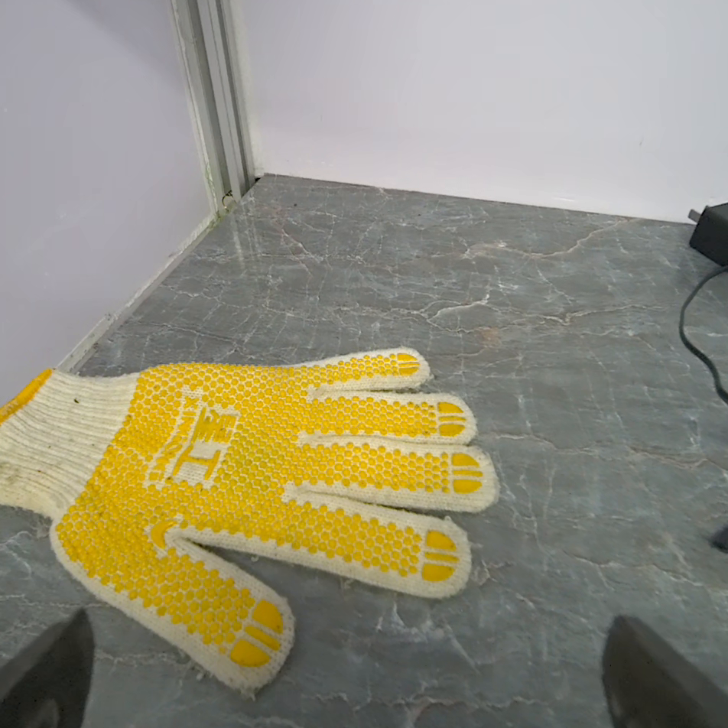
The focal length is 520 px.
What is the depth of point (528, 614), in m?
0.190
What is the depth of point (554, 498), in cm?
22.3
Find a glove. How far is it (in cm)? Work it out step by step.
Pixel: (225, 494)
Opposite edges: (220, 365), (241, 690)
Apparent size = √((241 - 220)² + (690 - 365)²) = 326 px
True size ≈ 13.8 cm
Distance = focal length × true size / apparent size = 520 × 13.8 / 326 = 22.0 cm
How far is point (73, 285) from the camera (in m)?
0.355
